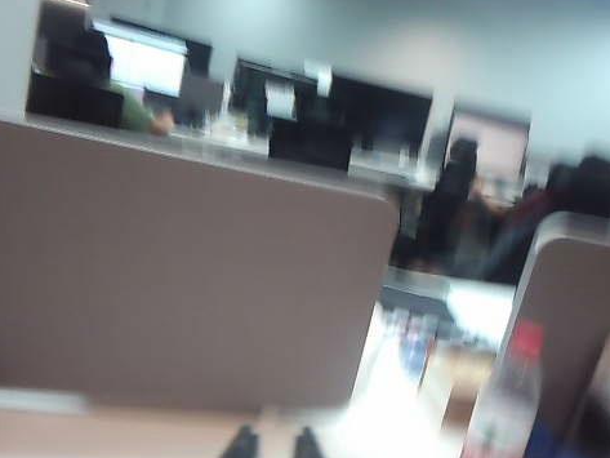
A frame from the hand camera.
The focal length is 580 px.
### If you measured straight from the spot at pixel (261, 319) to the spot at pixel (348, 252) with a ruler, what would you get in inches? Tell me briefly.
Looks like 5.4 inches.

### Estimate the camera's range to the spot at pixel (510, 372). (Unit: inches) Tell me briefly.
Estimated at 26.8 inches.

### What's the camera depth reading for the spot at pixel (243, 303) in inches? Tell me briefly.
Roughly 28.7 inches from the viewpoint.

